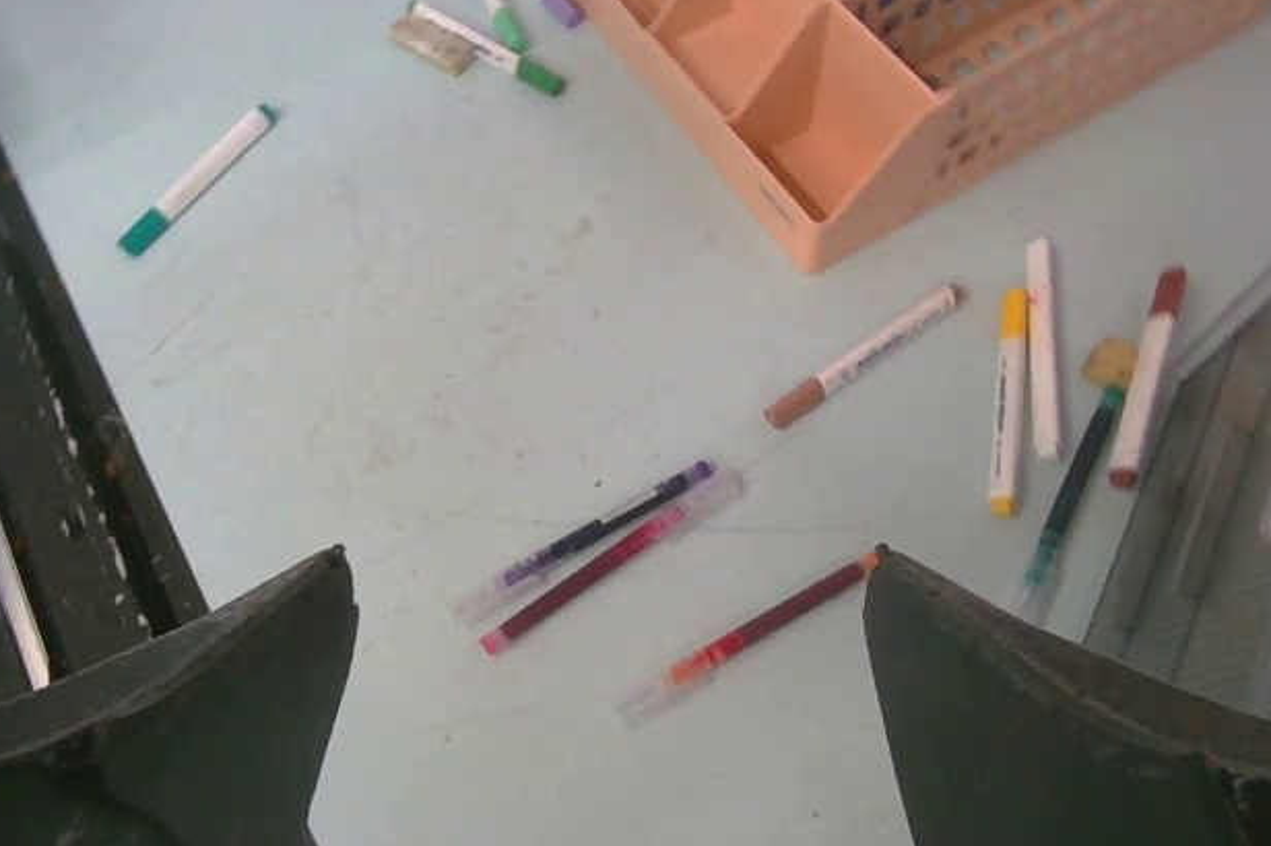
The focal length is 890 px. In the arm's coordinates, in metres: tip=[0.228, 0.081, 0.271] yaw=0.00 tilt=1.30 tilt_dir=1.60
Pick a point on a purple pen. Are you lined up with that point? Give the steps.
Purple pen: at (516, 578)
Going straight down, the gripper lands at: (654, 743)
Error right in the image ≈ -0.063 m
Error up in the image ≈ 0.074 m
Image right, in the arm's axes = (cos(yaw), sin(yaw)) = (cos(0.00), sin(0.00)) = (1.000, 0.000)
Image up, in the arm's axes = (-sin(yaw), cos(yaw)) = (0.000, 1.000)
Move = error right × image right + error up × image up = -0.063 × (1.000, 0.000) + 0.074 × (0.000, 1.000) = (-0.063, 0.074) m
Goal = tip + move = (0.228, 0.081) + (-0.063, 0.074) = (0.165, 0.155) m
Distance to move = √((-0.063)² + 0.074²) = 0.097 m
Lined up (within 0.02 m)? 0.097 ≥ 0.02, so no
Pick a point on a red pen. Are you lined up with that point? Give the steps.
Red pen: at (704, 500)
Going straight down, the gripper lands at: (654, 743)
Error right in the image ≈ 0.026 m
Error up in the image ≈ 0.112 m
Image right, in the arm's axes = (cos(yaw), sin(yaw)) = (cos(0.00), sin(0.00)) = (1.000, 0.000)
Image up, in the arm's axes = (-sin(yaw), cos(yaw)) = (0.000, 1.000)
Move = error right × image right + error up × image up = 0.026 × (1.000, 0.000) + 0.112 × (0.000, 1.000) = (0.026, 0.112) m
Goal = tip + move = (0.228, 0.081) + (0.026, 0.112) = (0.254, 0.193) m
Distance to move = √(0.026² + 0.112²) = 0.115 m
Lined up (within 0.02 m)? 0.115 ≥ 0.02, so no
